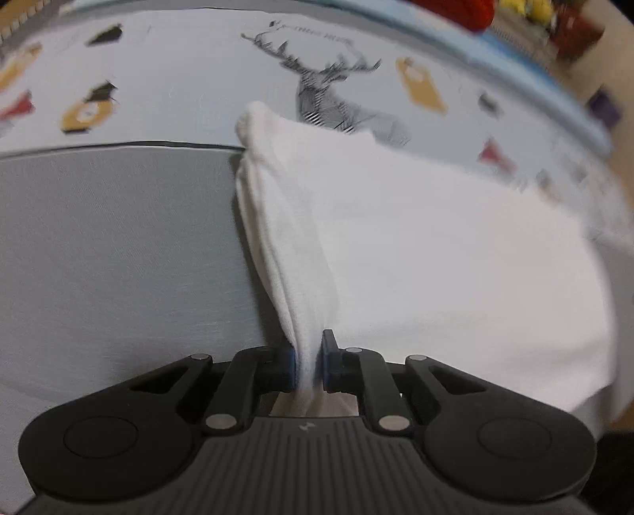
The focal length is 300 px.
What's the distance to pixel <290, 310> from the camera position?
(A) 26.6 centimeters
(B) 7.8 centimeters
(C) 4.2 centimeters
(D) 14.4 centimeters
D
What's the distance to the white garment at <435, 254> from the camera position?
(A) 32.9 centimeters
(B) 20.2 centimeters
B
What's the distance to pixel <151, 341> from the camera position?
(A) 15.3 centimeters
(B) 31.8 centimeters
A
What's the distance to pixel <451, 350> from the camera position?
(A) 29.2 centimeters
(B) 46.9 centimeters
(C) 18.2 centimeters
C
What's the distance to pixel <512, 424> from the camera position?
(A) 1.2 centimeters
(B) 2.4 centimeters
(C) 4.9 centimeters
C
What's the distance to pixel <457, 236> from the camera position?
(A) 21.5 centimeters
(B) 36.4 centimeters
A
